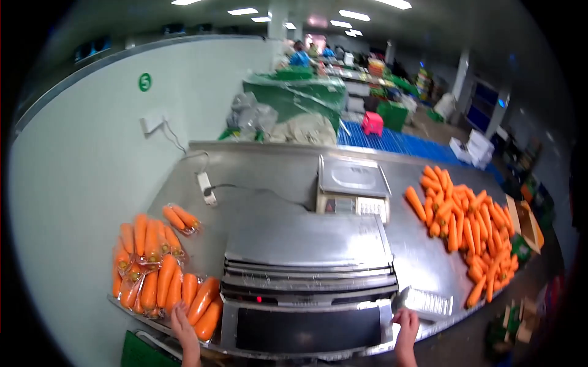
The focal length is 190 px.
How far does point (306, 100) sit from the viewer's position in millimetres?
2109

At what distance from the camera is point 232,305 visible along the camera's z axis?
1.336 ft

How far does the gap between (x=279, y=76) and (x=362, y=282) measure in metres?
2.216

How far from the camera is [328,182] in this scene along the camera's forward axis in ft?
2.755

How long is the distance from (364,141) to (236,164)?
2.076 meters

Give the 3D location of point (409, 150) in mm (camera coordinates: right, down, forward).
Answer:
(1809, -551, 2652)

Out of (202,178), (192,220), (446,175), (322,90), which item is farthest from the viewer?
(322,90)

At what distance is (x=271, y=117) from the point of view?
1.931 meters

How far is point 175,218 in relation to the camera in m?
0.679

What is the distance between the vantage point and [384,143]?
264.5 centimetres

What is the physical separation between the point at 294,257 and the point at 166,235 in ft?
1.721

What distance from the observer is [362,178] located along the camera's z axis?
845mm

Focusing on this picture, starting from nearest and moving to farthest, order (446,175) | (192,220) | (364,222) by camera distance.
(364,222)
(192,220)
(446,175)

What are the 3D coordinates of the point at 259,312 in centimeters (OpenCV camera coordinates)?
(-10.2, 34.1, 40.9)

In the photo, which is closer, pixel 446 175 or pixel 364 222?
pixel 364 222

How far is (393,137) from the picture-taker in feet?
9.244

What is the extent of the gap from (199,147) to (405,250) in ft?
4.182

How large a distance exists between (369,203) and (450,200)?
0.549 meters

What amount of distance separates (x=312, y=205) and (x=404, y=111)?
11.106 ft

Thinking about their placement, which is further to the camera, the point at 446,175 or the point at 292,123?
the point at 292,123

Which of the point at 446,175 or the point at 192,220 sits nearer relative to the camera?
the point at 192,220

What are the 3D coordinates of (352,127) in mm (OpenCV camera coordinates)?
(816, -842, 2646)

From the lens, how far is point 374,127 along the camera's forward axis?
2652 mm
